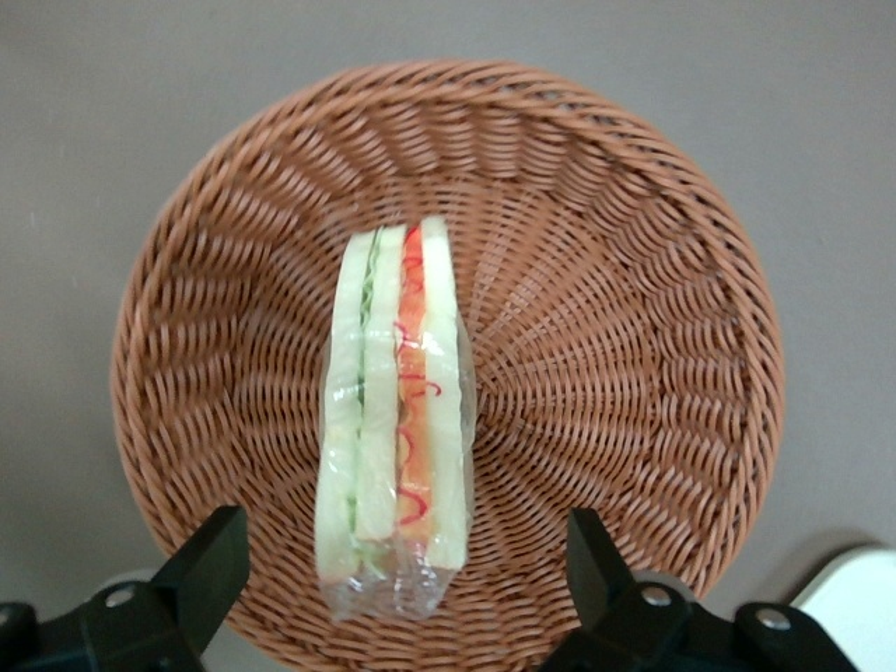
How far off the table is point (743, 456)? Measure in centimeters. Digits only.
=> 5.9
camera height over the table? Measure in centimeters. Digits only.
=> 28.2
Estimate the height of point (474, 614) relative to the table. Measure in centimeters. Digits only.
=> 2.3
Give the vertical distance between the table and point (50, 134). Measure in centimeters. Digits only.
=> 0.0
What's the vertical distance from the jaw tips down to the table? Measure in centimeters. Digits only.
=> 13.0
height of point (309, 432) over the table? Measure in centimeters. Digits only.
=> 1.6
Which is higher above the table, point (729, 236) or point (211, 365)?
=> point (729, 236)
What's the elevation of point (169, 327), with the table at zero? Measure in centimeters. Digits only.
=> 4.2
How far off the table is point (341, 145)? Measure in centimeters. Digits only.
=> 3.9
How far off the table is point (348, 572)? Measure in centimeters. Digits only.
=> 13.1
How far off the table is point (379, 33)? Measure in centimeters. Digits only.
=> 0.0
